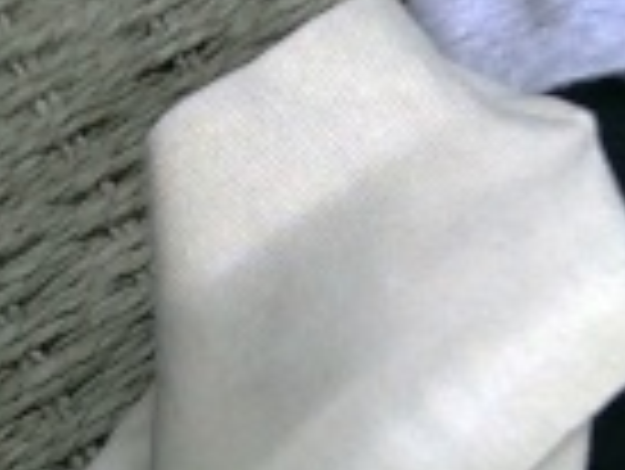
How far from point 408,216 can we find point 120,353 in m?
0.068

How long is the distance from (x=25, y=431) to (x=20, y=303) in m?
0.025

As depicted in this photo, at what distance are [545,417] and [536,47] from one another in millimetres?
74

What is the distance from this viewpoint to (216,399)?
5.87 inches

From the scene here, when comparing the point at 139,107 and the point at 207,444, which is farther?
the point at 139,107

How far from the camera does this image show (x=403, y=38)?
6.57 inches

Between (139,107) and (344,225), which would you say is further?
(139,107)

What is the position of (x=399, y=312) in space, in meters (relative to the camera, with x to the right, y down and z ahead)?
(0.013, 0.012, 0.155)

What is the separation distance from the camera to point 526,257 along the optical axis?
0.161m

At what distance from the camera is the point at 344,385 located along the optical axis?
151 mm

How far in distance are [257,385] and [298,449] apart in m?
0.011

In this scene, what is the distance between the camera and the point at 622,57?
0.619 ft

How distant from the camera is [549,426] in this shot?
158 mm

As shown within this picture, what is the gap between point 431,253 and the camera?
15.9cm

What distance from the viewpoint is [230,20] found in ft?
0.679

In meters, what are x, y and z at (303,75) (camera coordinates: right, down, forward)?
(-0.002, -0.026, 0.162)

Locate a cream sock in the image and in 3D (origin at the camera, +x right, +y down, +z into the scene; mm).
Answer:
(380, 353), at (10, 18, 153)
